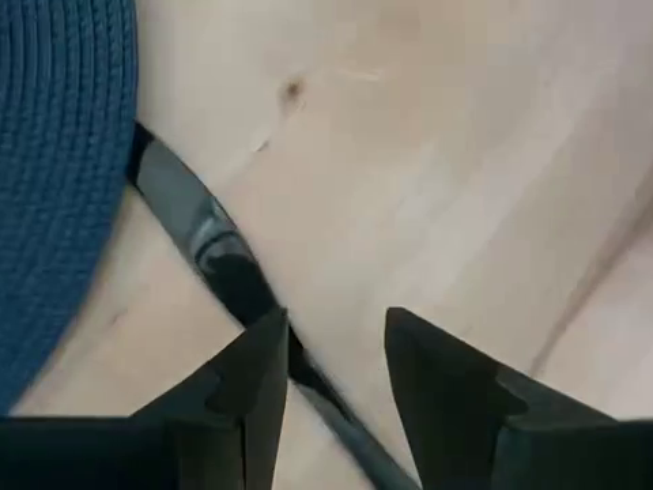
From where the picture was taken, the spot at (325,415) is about 158 mm away.
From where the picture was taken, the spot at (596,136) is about 192 mm away.
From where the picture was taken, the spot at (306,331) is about 159 mm away.
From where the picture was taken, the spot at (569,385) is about 179 mm away.
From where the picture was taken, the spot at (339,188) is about 167 mm away.
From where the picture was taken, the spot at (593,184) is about 190 mm away.
